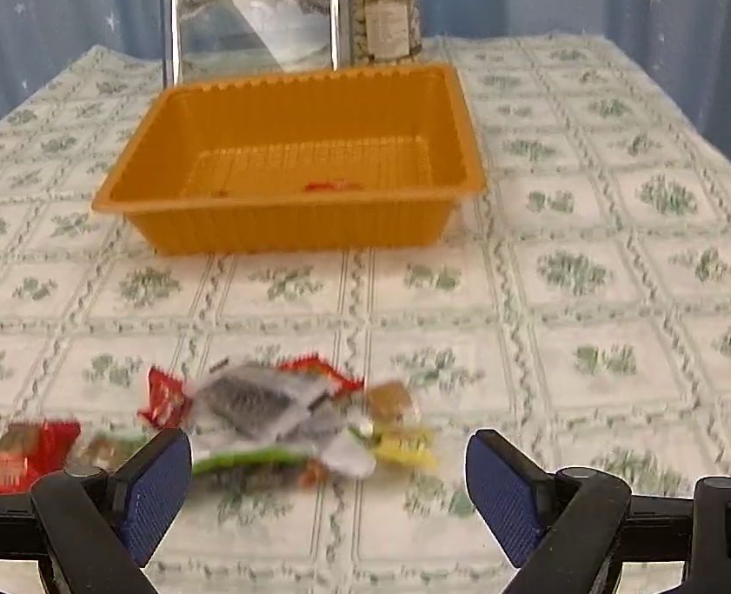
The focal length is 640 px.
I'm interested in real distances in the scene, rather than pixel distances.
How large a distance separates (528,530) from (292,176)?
48.3 centimetres

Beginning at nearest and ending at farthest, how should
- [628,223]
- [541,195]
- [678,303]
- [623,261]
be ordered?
[678,303], [623,261], [628,223], [541,195]

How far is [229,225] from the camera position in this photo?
1.466 feet

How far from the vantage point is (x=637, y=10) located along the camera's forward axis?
888mm

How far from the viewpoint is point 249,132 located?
1.925ft

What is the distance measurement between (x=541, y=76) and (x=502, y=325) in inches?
16.84

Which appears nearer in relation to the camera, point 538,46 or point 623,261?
point 623,261

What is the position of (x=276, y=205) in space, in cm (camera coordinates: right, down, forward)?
(-5.7, -5.9, 41.5)

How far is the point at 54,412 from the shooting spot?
1.188 feet

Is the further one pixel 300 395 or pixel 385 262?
pixel 385 262

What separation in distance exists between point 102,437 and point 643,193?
17.29 inches

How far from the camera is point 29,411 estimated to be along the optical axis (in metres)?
0.363

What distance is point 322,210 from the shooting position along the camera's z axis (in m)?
0.429

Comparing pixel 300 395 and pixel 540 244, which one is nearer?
pixel 300 395

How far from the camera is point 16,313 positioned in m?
0.440

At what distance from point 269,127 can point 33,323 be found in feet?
0.916

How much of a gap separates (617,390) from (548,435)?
5.5 centimetres

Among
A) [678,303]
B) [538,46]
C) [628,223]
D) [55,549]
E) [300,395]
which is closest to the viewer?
[55,549]

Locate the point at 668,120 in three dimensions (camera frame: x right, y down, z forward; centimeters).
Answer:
(30.7, -17.5, 58.8)

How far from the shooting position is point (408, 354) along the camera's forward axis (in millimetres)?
386

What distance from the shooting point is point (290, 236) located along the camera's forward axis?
456mm

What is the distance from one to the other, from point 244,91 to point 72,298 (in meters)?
0.247

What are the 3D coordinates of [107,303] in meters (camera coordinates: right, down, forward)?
(-0.185, 0.005, 0.443)
